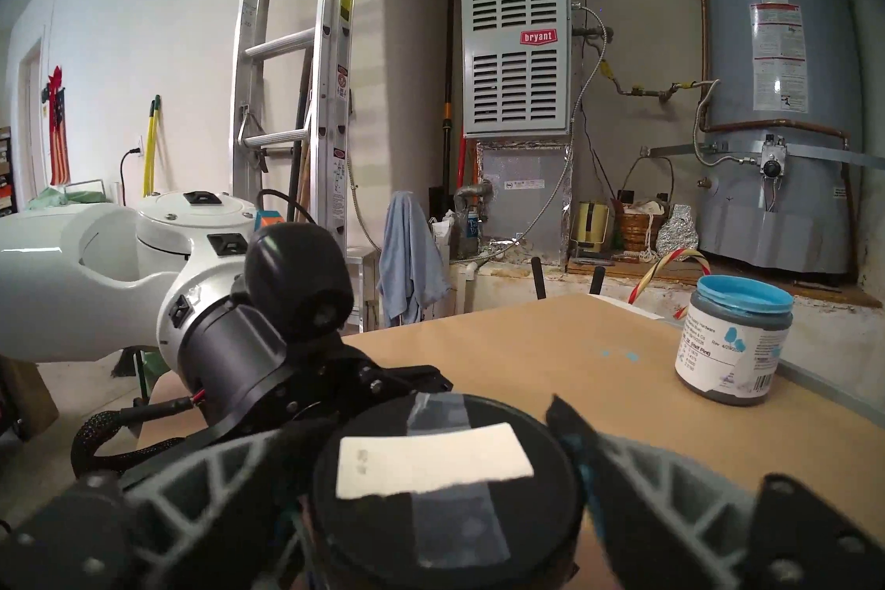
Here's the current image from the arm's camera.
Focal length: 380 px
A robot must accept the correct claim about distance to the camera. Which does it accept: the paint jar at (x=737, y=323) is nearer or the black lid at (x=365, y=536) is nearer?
The black lid is nearer.
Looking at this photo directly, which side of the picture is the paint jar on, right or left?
Right.
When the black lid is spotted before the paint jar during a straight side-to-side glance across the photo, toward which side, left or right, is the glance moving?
Right.
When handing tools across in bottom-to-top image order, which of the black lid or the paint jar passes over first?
The black lid.
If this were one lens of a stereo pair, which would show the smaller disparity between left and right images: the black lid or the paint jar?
The paint jar.
